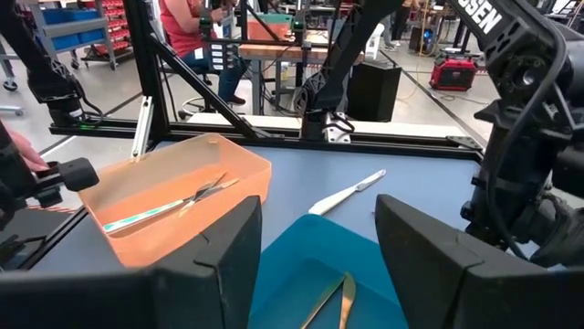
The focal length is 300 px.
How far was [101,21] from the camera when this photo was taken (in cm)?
363.4

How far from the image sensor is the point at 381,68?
102.03 inches

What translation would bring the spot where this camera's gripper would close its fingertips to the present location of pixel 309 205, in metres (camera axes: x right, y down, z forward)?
(0.025, 0.057, 0.410)

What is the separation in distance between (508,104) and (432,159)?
418 mm

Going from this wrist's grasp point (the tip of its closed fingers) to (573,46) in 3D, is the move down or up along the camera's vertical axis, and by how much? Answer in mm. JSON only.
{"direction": "up", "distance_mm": 119}

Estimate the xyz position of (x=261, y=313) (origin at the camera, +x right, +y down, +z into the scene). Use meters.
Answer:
(-0.032, 0.173, 0.337)

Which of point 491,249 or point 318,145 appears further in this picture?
point 318,145

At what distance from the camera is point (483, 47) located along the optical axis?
303 mm

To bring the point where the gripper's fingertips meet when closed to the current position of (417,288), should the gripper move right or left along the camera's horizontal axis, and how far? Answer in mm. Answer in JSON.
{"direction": "right", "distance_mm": 24}

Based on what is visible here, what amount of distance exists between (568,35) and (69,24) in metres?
4.420

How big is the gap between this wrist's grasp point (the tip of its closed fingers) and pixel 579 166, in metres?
0.266

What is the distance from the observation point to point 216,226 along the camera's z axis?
7.7cm

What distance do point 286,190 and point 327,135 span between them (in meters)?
0.224

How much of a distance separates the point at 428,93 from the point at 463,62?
2.120 feet

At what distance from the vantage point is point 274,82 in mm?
3344

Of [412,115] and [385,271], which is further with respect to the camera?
[412,115]

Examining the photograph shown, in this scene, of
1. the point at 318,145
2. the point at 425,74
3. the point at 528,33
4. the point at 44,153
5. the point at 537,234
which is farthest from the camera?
the point at 425,74

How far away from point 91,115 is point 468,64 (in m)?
4.431

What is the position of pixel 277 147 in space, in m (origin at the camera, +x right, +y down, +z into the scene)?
(-0.028, -0.034, 0.708)

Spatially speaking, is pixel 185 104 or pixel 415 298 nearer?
pixel 415 298

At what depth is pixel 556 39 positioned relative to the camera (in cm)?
25.3

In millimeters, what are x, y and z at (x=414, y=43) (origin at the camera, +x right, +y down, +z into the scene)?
(2070, -1953, 4837)

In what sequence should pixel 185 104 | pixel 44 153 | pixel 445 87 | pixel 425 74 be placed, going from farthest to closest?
pixel 425 74
pixel 445 87
pixel 185 104
pixel 44 153

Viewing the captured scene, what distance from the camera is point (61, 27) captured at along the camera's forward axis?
327.8cm

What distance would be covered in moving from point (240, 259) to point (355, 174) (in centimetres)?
56.1

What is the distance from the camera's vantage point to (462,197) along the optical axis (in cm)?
54.6

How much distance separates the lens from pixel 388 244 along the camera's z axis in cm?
9.5
